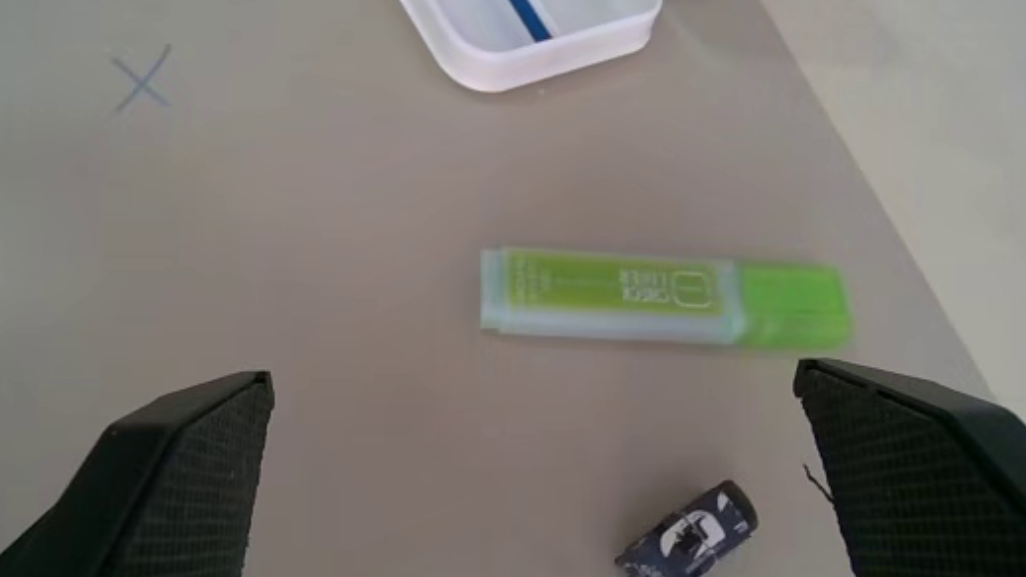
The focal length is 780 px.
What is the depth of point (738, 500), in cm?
22.3
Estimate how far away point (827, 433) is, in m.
0.10
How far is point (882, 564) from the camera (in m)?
0.08
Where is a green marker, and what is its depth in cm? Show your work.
Location: (534, 293)
Edge pixels: (483, 289), (848, 310)
Size in the image = sqrt((848 - 483)^2 + (310 - 289)^2) = 366 px
Physical size ≈ 12.5 cm
Distance = focal length * physical size / size in the image = 780 * 12.5 / 366 = 26.6 cm
